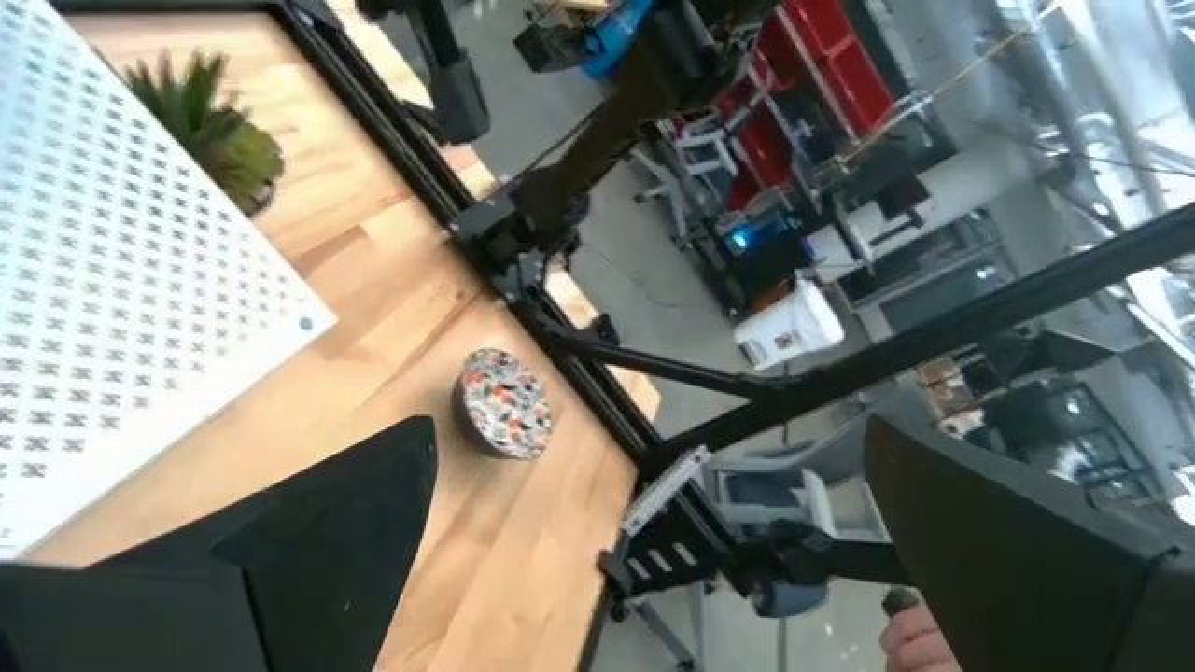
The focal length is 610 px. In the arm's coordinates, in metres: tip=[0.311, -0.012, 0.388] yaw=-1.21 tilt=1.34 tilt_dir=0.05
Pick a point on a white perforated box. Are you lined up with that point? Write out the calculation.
White perforated box: at (159, 308)
Going straight down, the gripper lands: below the image
Gap right in the image ≈ -0.065 m
Gap up in the image ≈ 0.171 m
Image right, in the arm's axes = (cos(yaw), sin(yaw)) = (cos(-1.21), sin(-1.21)) = (0.353, -0.936)
Image up, in the arm's axes = (-sin(yaw), cos(yaw)) = (0.936, 0.353)
Move = gap right · image right + gap up · image up = -0.065 · (0.353, -0.936) + 0.171 · (0.936, 0.353) = (0.137, 0.121) m
Target = tip + move = (0.311, -0.012) + (0.137, 0.121) = (0.448, 0.109) m
Length of the move = √(0.137² + 0.121²) = 0.183 m
Lined up (within 0.02 m)? 0.183 ≥ 0.02, so no
